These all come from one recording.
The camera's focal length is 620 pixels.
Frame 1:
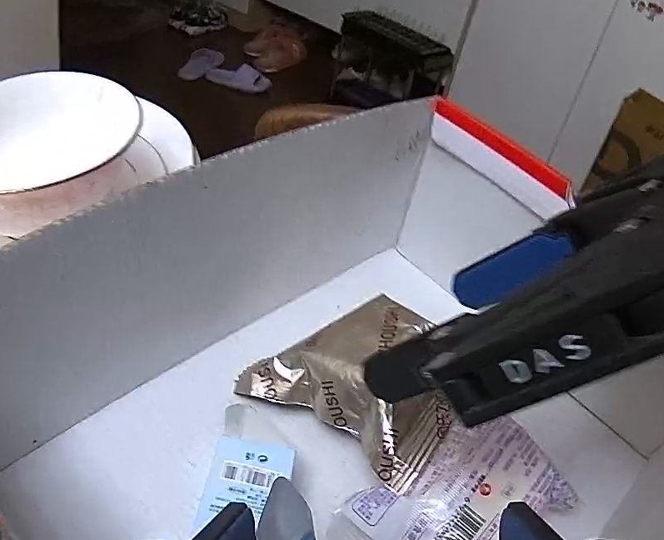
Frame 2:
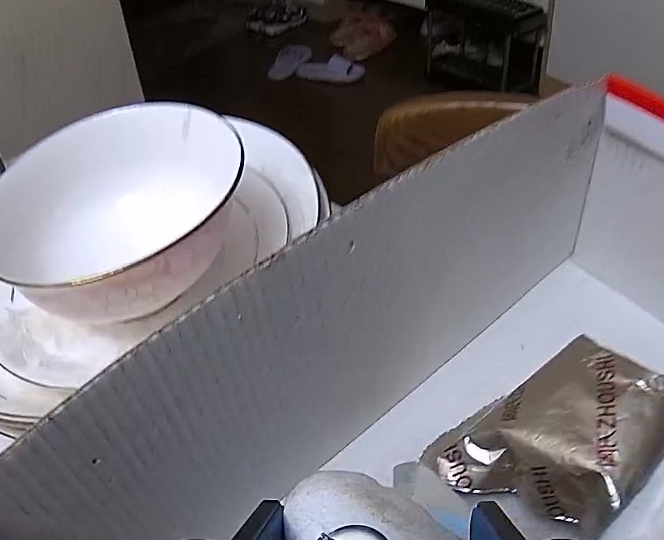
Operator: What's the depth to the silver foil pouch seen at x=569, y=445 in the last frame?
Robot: Roughly 7.5 inches.
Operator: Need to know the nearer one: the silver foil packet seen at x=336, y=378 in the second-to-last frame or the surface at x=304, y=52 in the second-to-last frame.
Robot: The silver foil packet seen at x=336, y=378 in the second-to-last frame.
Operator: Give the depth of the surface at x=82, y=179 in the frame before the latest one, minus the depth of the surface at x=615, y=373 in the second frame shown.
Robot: 2.5 inches.
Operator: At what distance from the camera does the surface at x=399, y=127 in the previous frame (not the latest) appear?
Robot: Roughly 12.5 inches.
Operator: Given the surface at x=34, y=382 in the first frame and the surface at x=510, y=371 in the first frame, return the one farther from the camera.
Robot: The surface at x=34, y=382 in the first frame.
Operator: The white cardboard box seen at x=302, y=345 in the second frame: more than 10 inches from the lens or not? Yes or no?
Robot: No.
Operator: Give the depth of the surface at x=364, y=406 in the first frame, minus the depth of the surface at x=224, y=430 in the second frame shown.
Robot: 3.0 inches.
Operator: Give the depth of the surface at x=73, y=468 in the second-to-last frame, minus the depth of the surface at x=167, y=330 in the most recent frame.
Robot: 3.8 inches.
